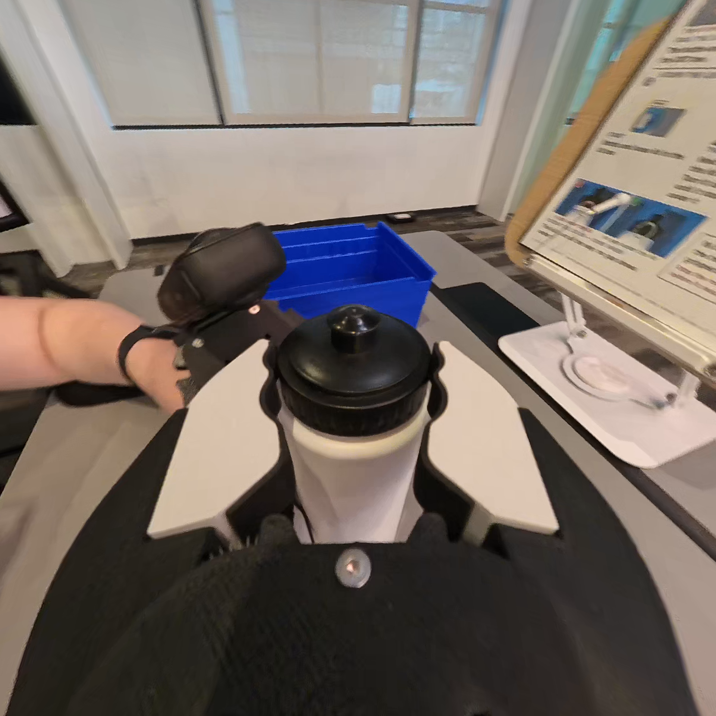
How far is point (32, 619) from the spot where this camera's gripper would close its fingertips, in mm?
317

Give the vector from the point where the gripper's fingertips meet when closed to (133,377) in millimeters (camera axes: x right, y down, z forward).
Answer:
(-211, 24, 139)

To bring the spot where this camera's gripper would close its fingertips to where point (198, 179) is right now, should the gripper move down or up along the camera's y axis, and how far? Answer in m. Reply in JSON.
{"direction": "up", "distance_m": 1.375}

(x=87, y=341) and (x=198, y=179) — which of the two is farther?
(x=198, y=179)

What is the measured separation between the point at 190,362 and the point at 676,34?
48.1cm

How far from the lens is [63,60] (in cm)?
176.0

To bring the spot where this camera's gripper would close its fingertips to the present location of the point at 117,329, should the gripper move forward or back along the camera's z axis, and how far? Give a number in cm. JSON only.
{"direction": "forward", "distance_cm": 16.0}

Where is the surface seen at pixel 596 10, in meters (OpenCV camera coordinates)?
(1.780, -2.595, 2.242)

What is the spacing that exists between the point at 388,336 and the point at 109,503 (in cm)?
10.0

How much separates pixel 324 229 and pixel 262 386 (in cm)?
48.5

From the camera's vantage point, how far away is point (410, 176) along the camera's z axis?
287.1 cm

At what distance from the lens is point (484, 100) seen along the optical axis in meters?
2.68

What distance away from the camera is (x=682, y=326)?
0.805 ft

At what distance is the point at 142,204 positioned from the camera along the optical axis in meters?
2.30

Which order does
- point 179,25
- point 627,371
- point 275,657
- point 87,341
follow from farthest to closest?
point 179,25
point 627,371
point 87,341
point 275,657

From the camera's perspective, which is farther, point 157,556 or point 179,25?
point 179,25

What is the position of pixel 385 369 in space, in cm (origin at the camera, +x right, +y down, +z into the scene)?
(1.0, 0.4, 11.5)

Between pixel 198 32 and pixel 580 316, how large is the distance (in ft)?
9.31

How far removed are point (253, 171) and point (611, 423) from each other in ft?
9.31

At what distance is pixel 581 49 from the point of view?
7.824ft

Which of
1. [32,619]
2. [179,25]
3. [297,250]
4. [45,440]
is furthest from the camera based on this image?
[179,25]

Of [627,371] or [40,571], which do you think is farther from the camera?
[627,371]

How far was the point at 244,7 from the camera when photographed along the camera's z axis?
75.63 inches

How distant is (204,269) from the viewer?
0.376ft

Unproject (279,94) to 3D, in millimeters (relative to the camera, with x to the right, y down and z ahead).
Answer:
(-581, -1959, 2234)

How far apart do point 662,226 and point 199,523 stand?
1.280 ft

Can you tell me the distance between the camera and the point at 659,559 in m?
0.25
